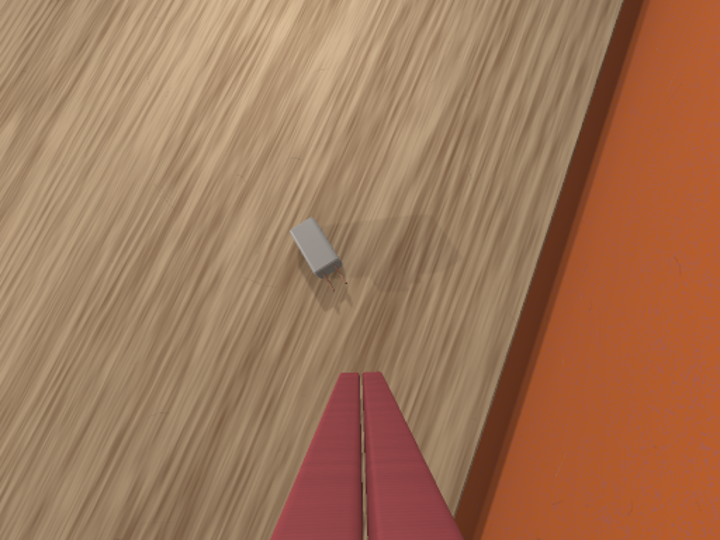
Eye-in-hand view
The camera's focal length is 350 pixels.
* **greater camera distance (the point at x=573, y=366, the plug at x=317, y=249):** plug at x=317, y=249
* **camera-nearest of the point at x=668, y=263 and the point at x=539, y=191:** point at x=668, y=263
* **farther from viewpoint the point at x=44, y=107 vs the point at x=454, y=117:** point at x=44, y=107
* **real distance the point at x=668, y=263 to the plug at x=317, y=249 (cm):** 23.0
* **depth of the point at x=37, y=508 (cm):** 31.2
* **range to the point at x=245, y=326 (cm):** 32.3
